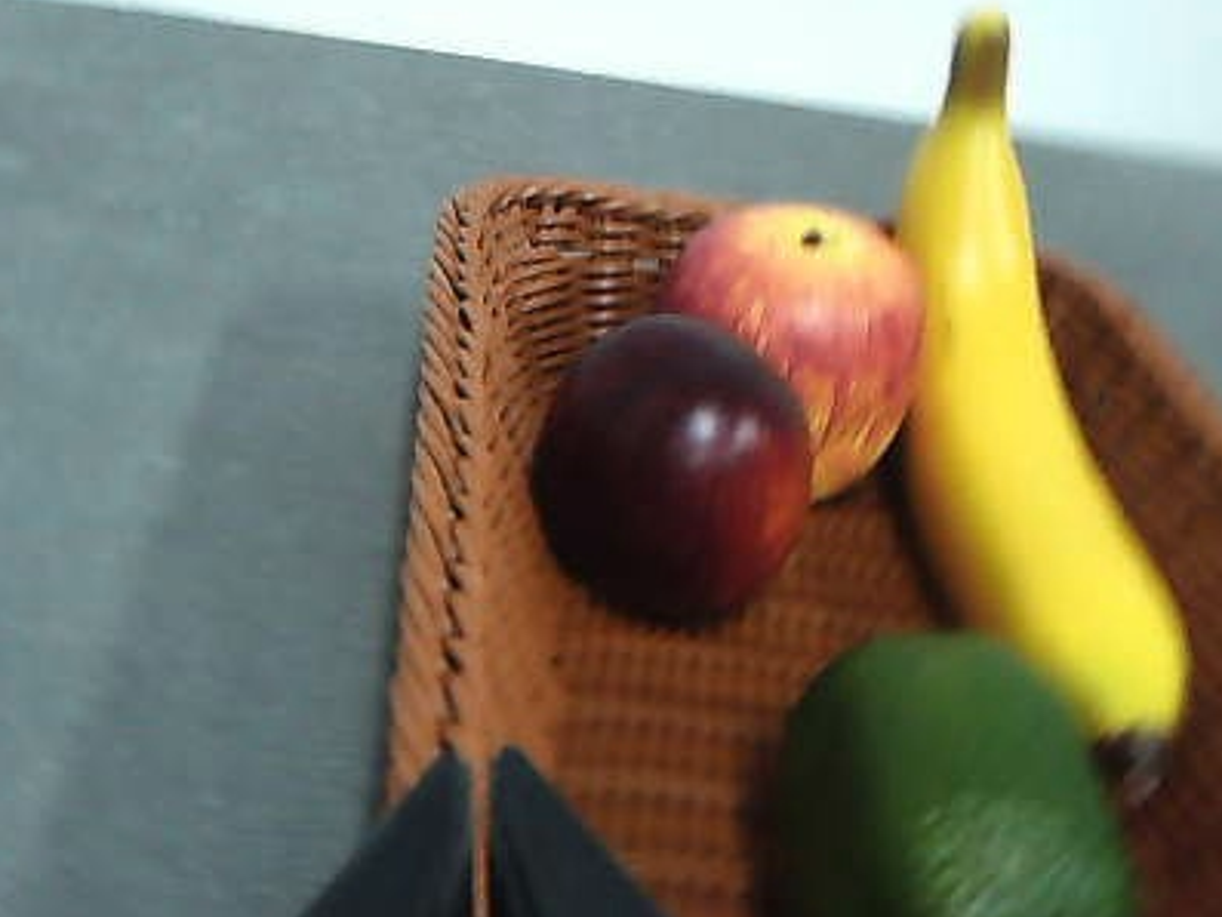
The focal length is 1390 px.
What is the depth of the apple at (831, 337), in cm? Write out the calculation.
True size ≈ 6.9 cm
Opposite edges: (737, 210), (898, 427)
Size in the image = √((898 - 737)² + (427 - 210)²) = 270 px
Depth = focal length · true size / size in the image = 1390 · 6.9 / 270 = 35.5 cm
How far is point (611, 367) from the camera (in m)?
0.31
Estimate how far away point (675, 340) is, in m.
0.31
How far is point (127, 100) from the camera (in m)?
0.60
